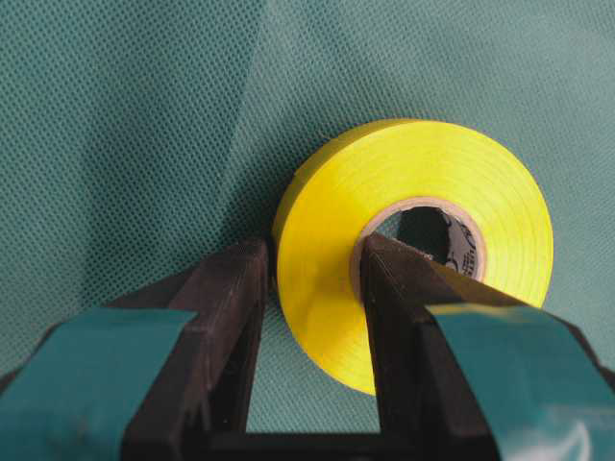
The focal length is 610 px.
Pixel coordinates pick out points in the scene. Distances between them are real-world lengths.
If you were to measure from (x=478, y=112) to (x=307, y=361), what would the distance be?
0.087 metres

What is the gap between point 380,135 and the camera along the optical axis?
0.147 m

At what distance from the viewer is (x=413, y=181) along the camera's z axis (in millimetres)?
151

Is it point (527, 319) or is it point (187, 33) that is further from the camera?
point (187, 33)

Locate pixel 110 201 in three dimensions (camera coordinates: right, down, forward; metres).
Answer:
(-0.048, -0.006, 0.158)

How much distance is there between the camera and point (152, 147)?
0.514 feet

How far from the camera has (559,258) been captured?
0.621 feet

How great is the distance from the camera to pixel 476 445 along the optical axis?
0.238ft

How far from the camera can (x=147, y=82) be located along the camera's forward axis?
6.01 inches

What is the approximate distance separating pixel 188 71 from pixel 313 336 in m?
0.074

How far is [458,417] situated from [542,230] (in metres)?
0.099

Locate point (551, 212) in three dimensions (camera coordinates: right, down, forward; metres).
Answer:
(0.077, -0.004, 0.185)

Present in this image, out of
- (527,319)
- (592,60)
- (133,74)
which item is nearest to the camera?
(527,319)

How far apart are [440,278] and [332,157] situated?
0.043 metres

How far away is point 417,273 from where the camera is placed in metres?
0.122

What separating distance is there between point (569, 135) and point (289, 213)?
92mm

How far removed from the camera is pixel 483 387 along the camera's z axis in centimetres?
8.0

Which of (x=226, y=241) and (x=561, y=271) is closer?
(x=226, y=241)

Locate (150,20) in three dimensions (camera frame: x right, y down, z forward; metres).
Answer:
(-0.036, -0.050, 0.150)

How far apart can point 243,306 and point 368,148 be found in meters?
0.049

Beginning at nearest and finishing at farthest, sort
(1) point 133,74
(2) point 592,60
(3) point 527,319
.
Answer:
(3) point 527,319 → (1) point 133,74 → (2) point 592,60

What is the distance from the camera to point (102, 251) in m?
0.160

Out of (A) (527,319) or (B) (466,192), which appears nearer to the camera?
(A) (527,319)
